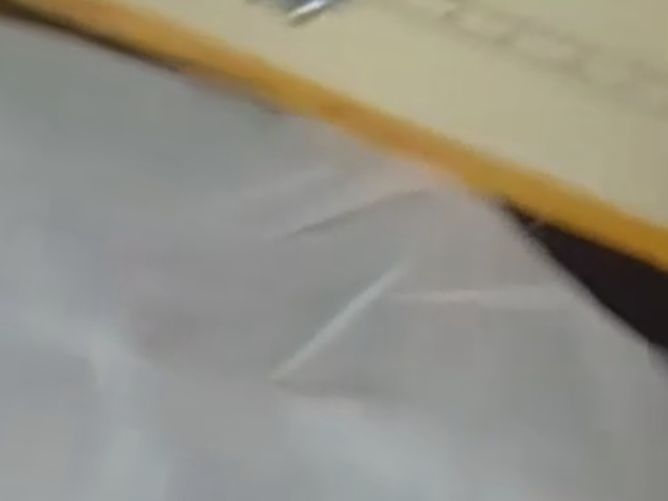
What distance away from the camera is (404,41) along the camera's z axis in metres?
0.465

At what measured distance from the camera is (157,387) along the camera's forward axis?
47.0 centimetres

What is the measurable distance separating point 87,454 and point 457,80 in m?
0.207

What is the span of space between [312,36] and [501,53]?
0.078 metres

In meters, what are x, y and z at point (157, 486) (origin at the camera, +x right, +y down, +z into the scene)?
(-0.068, 0.091, 0.464)

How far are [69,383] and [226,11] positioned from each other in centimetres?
16.3

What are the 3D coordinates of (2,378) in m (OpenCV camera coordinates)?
(-0.127, 0.048, 0.459)

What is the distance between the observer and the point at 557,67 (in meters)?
0.453

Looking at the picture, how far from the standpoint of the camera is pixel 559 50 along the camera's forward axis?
45.4cm

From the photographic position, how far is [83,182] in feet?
1.558

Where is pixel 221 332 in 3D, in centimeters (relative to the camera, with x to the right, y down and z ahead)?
(-4.5, 3.3, 47.5)

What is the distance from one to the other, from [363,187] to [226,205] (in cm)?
5.8

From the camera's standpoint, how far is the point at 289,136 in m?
0.487

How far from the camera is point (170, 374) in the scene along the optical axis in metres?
0.471

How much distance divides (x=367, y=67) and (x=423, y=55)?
24mm

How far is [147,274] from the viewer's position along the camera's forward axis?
0.477 metres

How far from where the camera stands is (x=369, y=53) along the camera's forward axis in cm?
46.5

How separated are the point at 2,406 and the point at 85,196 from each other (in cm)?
8.7
